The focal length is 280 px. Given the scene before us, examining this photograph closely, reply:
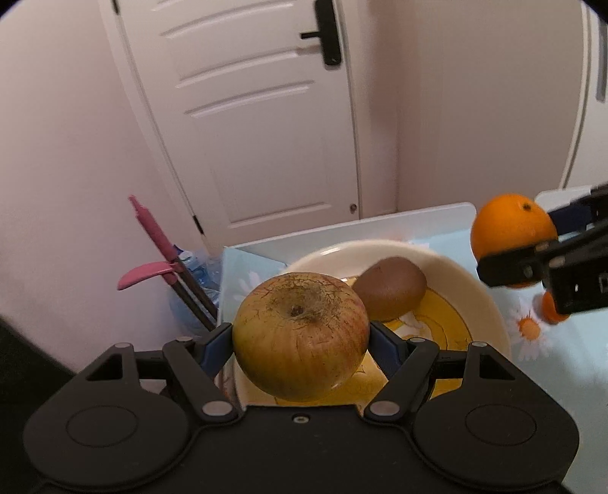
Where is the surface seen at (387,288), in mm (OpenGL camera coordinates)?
(67, -20, -212)

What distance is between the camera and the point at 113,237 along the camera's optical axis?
715 millimetres

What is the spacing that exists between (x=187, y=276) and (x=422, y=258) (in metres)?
0.355

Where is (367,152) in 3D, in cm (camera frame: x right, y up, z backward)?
(28.5, 47.4, -113.0)

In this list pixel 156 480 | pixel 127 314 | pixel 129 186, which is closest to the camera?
pixel 156 480

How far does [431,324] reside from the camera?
0.708 feet

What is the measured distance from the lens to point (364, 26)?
74.0 cm

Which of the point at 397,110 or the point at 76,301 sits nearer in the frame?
the point at 76,301

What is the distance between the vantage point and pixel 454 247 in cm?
27.5

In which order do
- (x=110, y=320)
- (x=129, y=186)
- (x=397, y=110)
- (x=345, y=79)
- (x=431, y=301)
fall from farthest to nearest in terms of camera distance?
(x=397, y=110)
(x=345, y=79)
(x=129, y=186)
(x=110, y=320)
(x=431, y=301)

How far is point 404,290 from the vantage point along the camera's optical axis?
0.211 m

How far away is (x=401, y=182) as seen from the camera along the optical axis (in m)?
1.224

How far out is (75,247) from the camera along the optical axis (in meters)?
0.537

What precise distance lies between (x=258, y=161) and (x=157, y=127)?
447 millimetres

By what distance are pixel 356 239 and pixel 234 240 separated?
46.78 inches

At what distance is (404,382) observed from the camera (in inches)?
2.78

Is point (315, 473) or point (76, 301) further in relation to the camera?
point (76, 301)

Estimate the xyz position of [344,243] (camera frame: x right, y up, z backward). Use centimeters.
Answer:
(3.9, 1.7, -25.5)

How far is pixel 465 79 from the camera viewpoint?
0.516 m

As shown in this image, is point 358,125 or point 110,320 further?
point 358,125

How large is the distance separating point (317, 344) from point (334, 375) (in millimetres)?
17

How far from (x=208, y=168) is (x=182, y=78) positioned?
0.405 metres

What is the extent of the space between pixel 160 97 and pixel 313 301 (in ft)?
3.608
